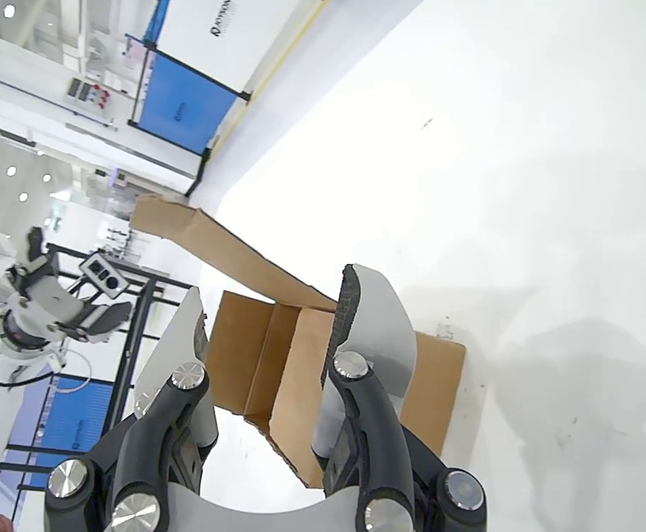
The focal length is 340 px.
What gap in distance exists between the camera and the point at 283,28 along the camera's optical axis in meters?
2.513

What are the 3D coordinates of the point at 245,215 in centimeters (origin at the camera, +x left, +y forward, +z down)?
(14.1, 57.9, -8.5)

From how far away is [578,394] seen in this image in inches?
5.72

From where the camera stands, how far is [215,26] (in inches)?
93.72

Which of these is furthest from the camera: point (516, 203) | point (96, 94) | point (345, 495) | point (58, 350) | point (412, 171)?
point (96, 94)

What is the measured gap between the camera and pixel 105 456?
6.7 centimetres

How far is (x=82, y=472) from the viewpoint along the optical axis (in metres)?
0.061

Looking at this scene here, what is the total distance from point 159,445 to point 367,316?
0.214 ft

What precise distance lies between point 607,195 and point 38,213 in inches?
211.22

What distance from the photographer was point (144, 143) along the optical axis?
3.293m

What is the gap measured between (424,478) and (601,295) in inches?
4.99

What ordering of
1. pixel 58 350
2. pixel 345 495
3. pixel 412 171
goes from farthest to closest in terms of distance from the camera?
1. pixel 58 350
2. pixel 412 171
3. pixel 345 495

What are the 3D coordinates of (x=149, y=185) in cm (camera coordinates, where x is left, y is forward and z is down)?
(197.2, 361.2, -89.3)

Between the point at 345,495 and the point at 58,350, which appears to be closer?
the point at 345,495

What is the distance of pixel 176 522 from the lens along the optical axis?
52 millimetres

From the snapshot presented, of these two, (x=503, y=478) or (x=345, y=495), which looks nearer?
(x=345, y=495)

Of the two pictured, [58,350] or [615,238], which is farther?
[58,350]

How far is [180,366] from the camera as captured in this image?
0.268 feet

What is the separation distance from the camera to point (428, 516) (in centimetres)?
6.8

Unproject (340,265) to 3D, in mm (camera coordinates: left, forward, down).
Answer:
(-11, 318, 1)

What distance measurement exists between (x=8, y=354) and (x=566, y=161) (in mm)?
542

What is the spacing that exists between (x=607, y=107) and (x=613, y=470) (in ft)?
0.524

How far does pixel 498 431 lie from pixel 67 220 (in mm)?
4773
